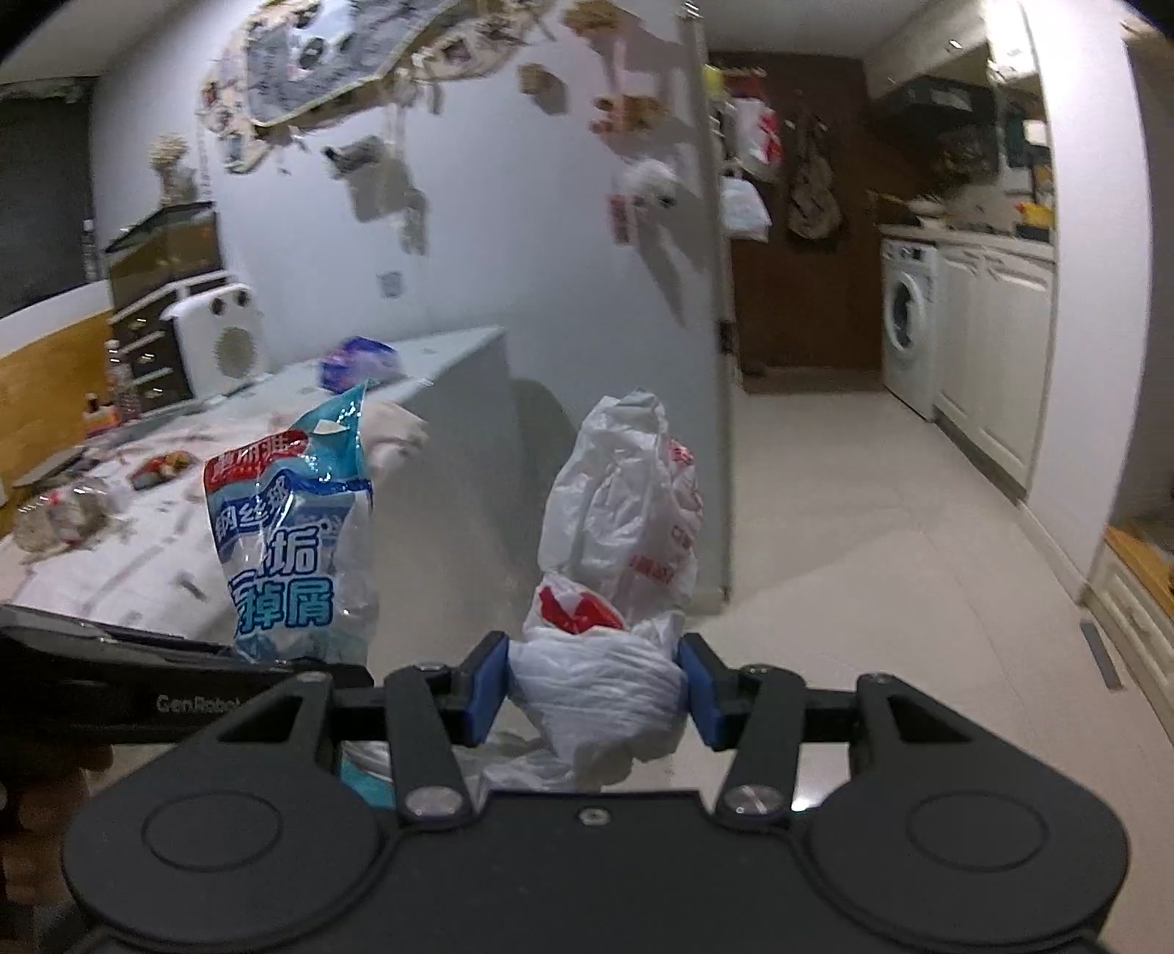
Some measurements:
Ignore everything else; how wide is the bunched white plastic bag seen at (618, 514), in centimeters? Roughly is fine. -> Approximately 4 centimeters
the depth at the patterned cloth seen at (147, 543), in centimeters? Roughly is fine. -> Approximately 37 centimeters
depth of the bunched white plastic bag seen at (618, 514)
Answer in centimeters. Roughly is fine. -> Approximately 14 centimeters
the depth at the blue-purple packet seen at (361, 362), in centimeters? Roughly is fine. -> Approximately 69 centimeters
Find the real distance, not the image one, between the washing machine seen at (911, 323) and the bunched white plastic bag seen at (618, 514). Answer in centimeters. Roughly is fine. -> Approximately 267 centimeters
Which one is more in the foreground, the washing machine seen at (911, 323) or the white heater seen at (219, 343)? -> The white heater
